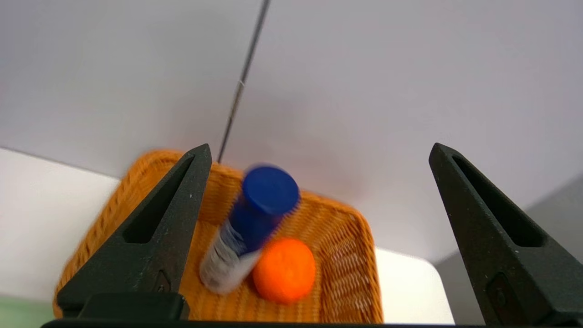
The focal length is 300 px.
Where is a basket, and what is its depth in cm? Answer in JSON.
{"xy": [346, 254], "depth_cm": 39.0}
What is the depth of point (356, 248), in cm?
38.1
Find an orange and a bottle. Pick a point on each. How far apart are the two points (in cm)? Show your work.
Orange: at (285, 269), depth: about 31.7 cm
Bottle: at (255, 214), depth: about 22.9 cm
Offset in the image plane: about 7.7 cm
Depth offset = 31.7 - 22.9 = 8.8 cm
Straight-line distance = sqrt(offset in the image plane^2 + depth offset^2) = sqrt(7.7^2 + 8.8^2) = 11.7 cm
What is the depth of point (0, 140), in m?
0.364
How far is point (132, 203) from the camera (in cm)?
30.8
